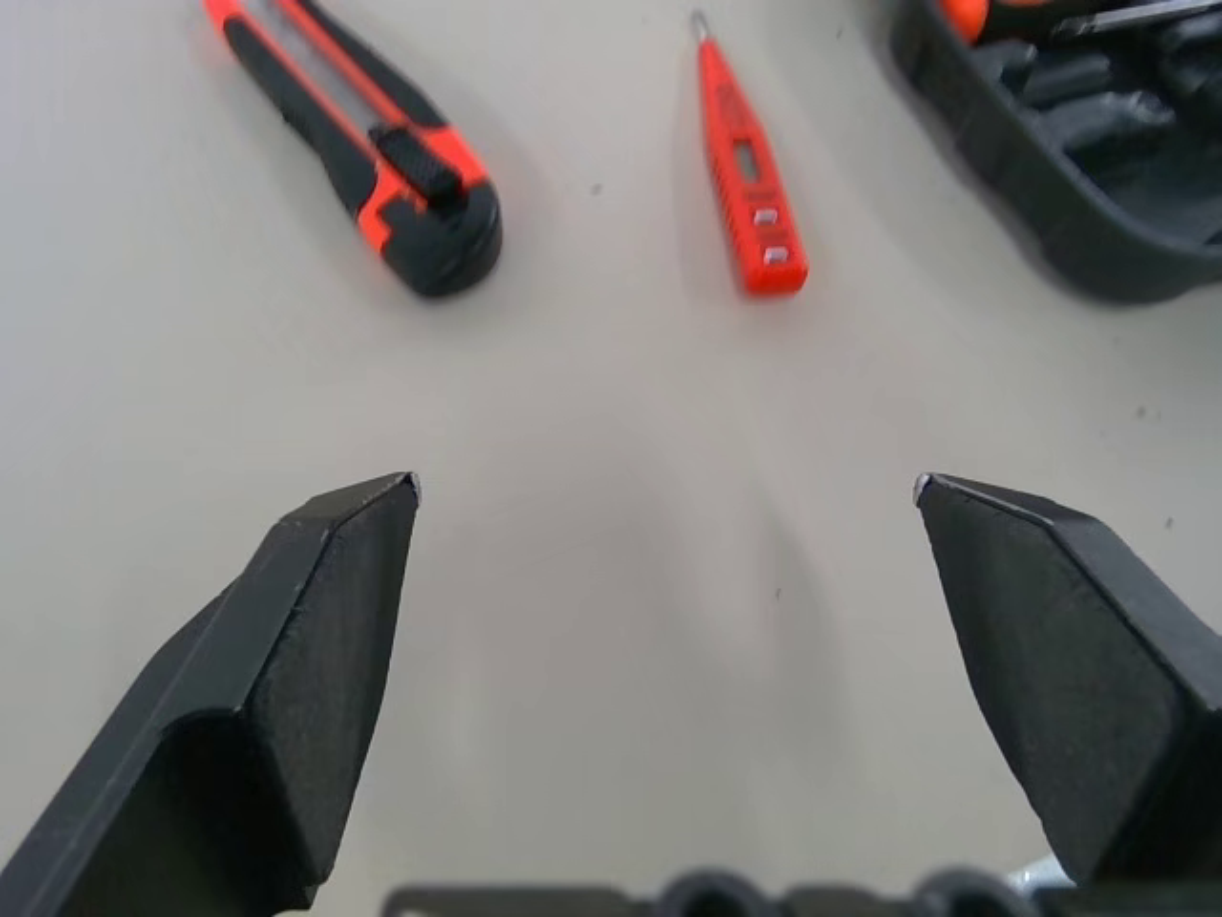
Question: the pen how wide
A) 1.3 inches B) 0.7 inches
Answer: B

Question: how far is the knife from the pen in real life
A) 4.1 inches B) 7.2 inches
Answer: A

